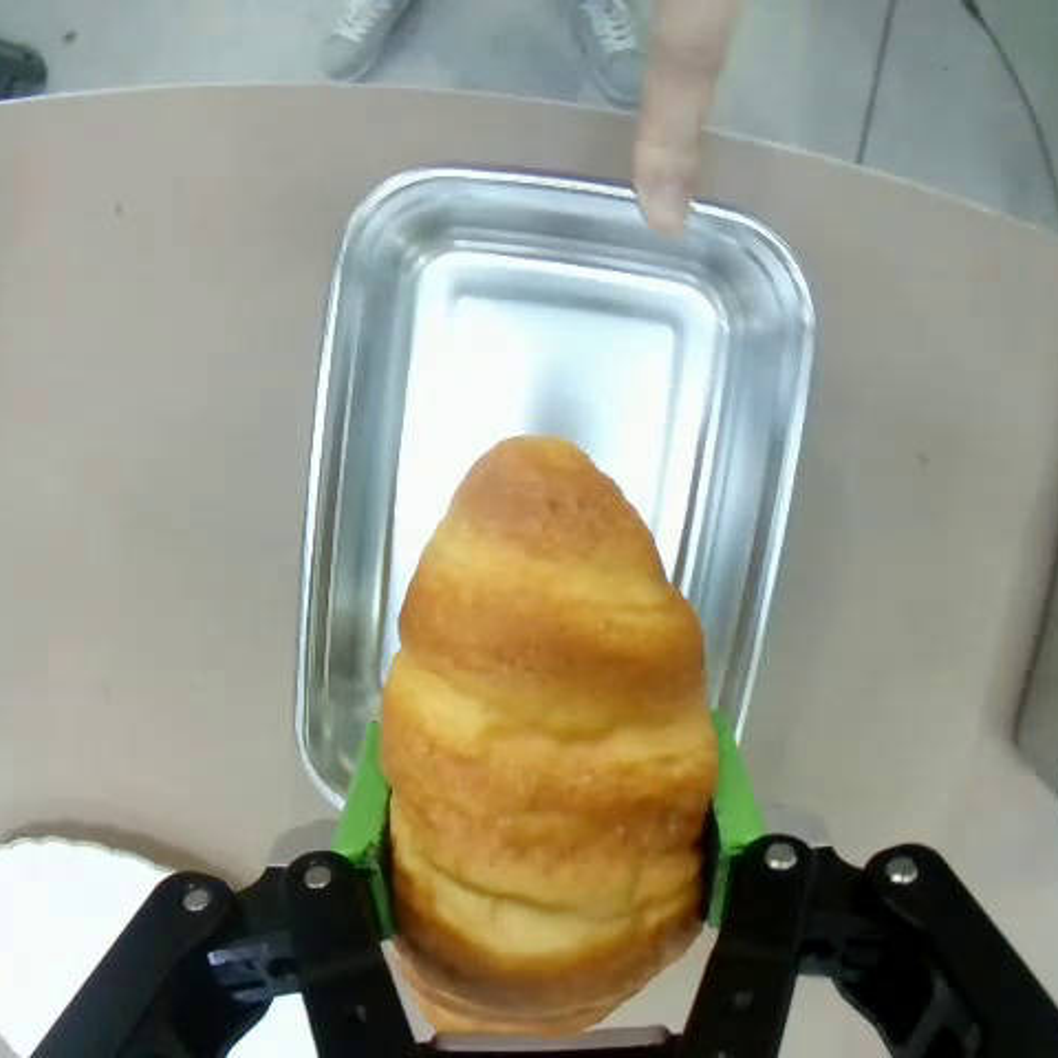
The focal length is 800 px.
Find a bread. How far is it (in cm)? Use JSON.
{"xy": [547, 754], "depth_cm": 11.0}
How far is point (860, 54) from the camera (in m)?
1.001
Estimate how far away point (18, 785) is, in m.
0.291
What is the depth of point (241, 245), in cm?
24.5
